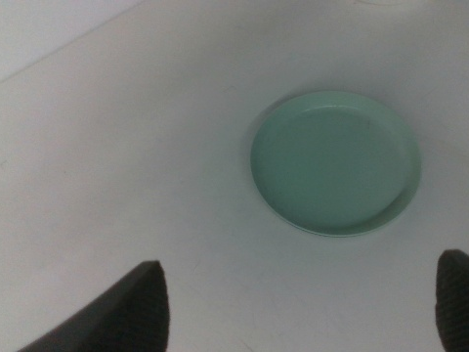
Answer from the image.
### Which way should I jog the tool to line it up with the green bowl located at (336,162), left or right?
right

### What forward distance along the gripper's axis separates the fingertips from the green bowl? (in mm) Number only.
370

